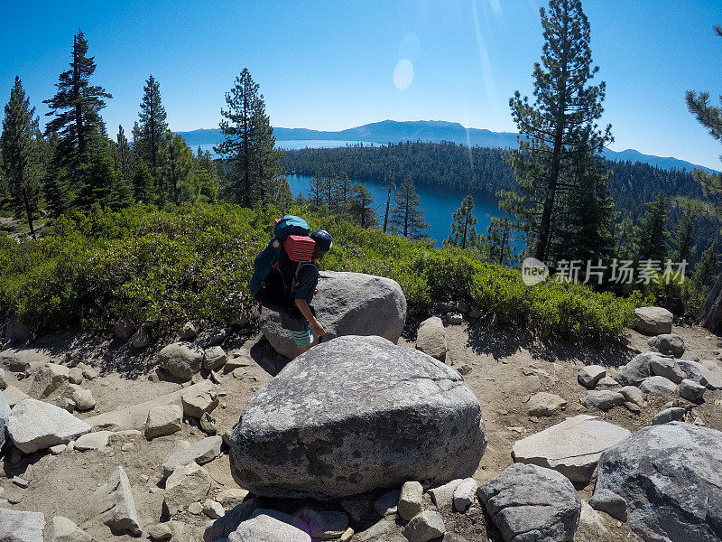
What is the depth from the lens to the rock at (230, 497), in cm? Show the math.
Opposite edges: (220, 503), (246, 490)
Physical span across the line of sight ≈ 27.3 cm
Span in pixels = √((246 − 220)² + (503 − 490)²) = 29 px
Focal length ≈ 410 px
Distance from the camera = focal length × physical span / span in pixels = 410 × 27.3 / 29 = 386.0 cm
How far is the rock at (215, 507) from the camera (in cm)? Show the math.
Opposite edges: (202, 509), (225, 509)
Physical span across the line of sight ≈ 19.7 cm
Span in pixels = 225 − 202 = 23 px
Distance from the camera = focal length × physical span / span in pixels = 410 × 19.7 / 23 = 351.2 cm
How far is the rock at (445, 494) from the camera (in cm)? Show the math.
Opposite edges: (428, 493), (462, 479)
Physical span across the line of sight ≈ 30.2 cm
Span in pixels = √((462 − 428)² + (493 − 479)²) = 37 px
Distance from the camera = focal length × physical span / span in pixels = 410 × 30.2 / 37 = 334.6 cm
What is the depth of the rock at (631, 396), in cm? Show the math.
Opposite edges: (618, 390), (644, 400)
Physical span across the line of sight ≈ 39.7 cm
Span in pixels = √((644 − 618)² + (400 − 390)²) = 28 px
Distance from the camera = focal length × physical span / span in pixels = 410 × 39.7 / 28 = 581.3 cm
